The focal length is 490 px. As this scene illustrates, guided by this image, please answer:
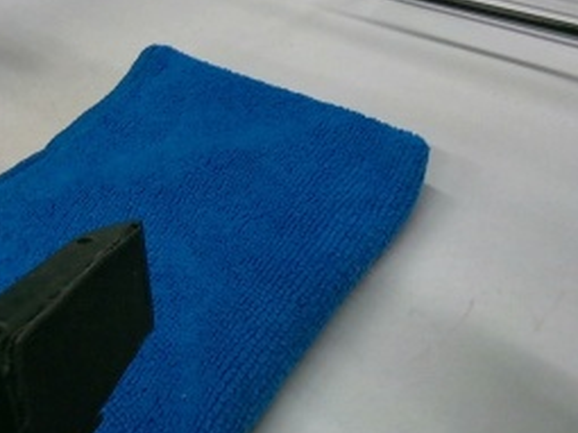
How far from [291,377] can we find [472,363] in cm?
5.1

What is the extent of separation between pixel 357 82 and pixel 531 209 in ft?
0.31

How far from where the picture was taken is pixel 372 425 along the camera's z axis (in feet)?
0.43

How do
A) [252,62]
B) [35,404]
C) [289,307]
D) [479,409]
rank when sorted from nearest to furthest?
1. [35,404]
2. [479,409]
3. [289,307]
4. [252,62]

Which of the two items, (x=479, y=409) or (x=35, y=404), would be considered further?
(x=479, y=409)

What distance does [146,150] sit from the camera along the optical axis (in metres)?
0.20

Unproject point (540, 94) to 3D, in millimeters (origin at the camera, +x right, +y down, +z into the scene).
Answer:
(97, -47, 181)

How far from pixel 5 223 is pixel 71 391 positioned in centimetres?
14.8

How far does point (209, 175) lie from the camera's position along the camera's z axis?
0.590ft

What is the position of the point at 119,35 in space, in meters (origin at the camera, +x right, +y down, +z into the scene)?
(-0.097, -0.105, 0.291)

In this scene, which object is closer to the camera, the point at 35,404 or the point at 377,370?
the point at 35,404

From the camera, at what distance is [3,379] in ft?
0.20

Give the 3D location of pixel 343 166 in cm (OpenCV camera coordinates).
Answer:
(1.9, -1.7, 16.6)

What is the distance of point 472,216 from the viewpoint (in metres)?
0.16

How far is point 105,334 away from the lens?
8.0 cm

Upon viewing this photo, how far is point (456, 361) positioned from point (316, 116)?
9.8 centimetres

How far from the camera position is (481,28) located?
0.21 m

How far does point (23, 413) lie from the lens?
0.204 ft

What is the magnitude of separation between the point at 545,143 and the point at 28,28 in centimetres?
31.7

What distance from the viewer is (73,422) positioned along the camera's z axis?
0.07 meters

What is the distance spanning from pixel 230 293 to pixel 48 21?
265 mm

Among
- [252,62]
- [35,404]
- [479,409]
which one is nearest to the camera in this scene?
[35,404]

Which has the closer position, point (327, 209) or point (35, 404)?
point (35, 404)
